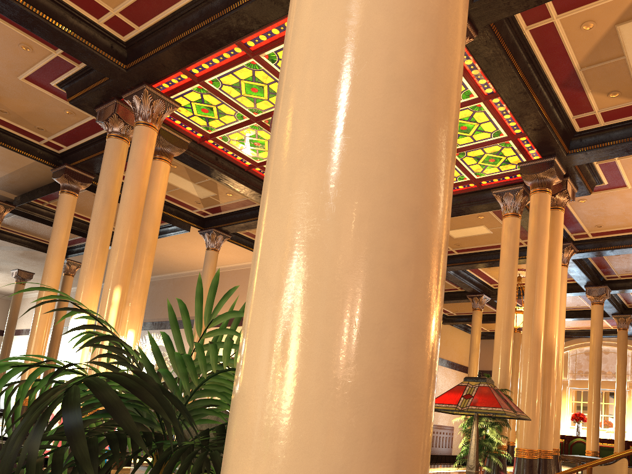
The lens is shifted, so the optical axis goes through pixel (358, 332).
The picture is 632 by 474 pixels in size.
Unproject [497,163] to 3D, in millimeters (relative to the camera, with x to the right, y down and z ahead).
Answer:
(2603, -3229, 10230)

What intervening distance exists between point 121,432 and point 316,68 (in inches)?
34.5

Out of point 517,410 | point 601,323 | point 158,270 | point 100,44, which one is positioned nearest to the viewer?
point 517,410

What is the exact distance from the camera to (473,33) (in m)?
6.50

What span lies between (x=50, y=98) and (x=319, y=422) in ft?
36.6

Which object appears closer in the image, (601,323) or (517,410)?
(517,410)

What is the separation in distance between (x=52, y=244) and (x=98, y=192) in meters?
3.48

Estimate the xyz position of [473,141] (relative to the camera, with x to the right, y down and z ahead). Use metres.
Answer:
(1.99, -3.40, 9.54)

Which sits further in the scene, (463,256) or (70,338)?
(463,256)

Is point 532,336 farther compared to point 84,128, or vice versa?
point 84,128

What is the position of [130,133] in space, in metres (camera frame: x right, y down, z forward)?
(-3.89, -3.36, 9.06)

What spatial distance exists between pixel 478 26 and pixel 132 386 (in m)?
6.89

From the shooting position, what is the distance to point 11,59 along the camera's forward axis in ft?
27.9

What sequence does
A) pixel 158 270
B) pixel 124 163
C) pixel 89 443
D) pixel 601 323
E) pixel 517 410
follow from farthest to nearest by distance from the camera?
pixel 158 270, pixel 601 323, pixel 124 163, pixel 517 410, pixel 89 443

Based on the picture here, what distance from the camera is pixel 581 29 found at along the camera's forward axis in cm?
677

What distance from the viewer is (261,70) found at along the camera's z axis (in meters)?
8.15

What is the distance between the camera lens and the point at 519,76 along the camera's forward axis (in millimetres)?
7317

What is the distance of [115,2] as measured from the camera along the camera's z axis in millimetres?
7073

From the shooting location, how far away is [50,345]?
1909 centimetres

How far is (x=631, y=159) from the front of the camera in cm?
968

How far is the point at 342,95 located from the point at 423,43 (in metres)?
0.17

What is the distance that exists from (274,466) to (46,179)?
606 inches

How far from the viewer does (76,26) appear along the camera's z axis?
7390 mm
